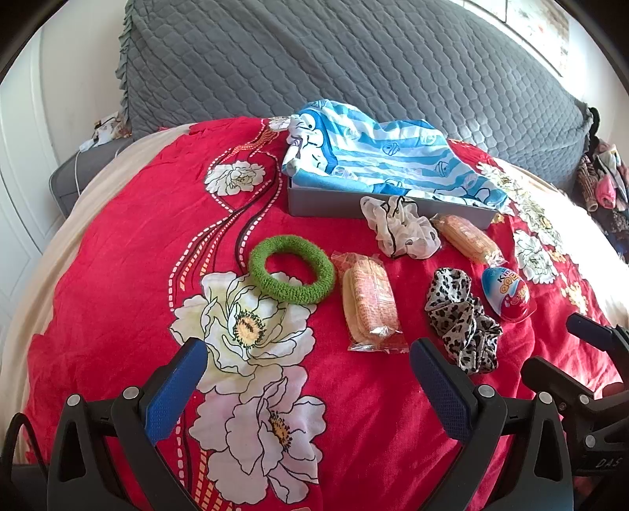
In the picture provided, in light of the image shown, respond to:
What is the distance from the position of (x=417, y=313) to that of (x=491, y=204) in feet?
0.704

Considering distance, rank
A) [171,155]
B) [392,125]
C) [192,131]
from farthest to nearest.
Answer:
[192,131] > [392,125] > [171,155]

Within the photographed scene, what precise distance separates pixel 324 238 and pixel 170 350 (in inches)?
7.43

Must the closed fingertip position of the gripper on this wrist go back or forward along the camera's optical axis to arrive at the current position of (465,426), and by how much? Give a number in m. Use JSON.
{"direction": "back", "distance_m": 0.076}

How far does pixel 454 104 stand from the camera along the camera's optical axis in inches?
21.49

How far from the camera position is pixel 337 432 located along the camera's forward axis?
0.455 feet

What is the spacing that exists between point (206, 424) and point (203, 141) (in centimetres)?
45.0

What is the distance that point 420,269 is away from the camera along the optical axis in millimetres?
229

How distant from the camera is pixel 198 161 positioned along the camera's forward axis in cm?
32.9

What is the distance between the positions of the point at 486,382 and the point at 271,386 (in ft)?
0.586

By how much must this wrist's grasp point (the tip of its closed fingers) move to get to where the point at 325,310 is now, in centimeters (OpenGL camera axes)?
(1.3, 0.0, -7.4)

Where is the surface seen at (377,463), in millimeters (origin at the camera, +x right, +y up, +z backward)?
(45, -132, -122)

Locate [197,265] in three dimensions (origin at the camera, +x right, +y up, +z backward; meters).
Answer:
(-0.111, 0.004, -0.218)

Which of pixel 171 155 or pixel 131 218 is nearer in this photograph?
pixel 131 218

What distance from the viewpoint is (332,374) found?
0.165m

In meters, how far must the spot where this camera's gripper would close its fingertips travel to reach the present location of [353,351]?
0.066

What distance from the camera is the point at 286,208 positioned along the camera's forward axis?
291mm

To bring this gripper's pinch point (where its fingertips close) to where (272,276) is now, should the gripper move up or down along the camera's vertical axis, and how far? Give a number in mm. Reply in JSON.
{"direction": "up", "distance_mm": 28}

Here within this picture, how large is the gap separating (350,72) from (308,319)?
2.177 ft

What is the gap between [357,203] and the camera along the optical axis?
27.4cm

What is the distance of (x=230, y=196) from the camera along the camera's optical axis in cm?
29.1

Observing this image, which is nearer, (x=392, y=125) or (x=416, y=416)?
(x=416, y=416)

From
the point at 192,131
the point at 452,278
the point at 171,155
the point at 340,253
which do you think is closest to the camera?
the point at 452,278

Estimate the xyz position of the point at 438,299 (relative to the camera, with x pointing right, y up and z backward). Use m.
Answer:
(0.110, -0.026, -0.188)

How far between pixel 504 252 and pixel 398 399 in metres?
0.260

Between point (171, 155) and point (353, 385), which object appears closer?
point (353, 385)

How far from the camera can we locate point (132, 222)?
0.786 feet
